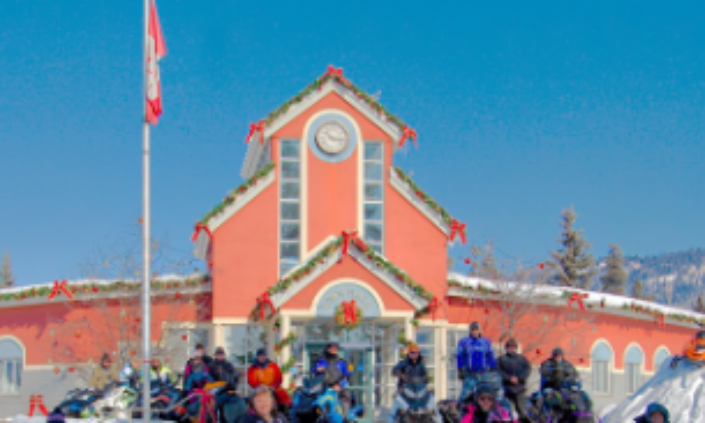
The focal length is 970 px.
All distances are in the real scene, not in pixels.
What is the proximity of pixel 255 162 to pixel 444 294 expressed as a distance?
7.11 meters

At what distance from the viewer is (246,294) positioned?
25.7 metres

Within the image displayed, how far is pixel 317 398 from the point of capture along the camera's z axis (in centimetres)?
1768

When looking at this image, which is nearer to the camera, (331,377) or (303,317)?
(331,377)

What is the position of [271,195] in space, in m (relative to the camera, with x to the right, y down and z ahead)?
(-2.22, -0.43, 26.42)

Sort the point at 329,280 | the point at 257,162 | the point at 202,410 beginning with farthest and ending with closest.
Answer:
the point at 257,162
the point at 329,280
the point at 202,410

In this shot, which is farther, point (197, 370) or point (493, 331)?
point (493, 331)

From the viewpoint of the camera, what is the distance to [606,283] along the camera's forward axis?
62276 mm

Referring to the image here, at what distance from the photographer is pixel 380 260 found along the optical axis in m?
24.2

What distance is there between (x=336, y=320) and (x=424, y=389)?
730cm

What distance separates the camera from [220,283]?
25.6 meters

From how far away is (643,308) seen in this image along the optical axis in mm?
29840

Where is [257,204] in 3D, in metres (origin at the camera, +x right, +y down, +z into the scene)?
(-2.59, -0.17, 26.31)

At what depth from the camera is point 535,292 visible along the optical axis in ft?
93.0

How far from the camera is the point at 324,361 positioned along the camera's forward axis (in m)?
18.1

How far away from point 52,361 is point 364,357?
9091 millimetres

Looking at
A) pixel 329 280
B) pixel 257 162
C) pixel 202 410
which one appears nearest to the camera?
pixel 202 410

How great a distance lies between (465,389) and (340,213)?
34.9 feet

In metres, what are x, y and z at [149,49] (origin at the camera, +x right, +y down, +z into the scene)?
(-3.82, -3.02, 18.20)

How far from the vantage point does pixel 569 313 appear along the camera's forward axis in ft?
95.5

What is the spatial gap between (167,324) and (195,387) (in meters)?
6.59

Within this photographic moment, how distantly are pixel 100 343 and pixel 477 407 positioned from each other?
63.3 ft

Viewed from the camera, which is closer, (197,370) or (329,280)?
(197,370)
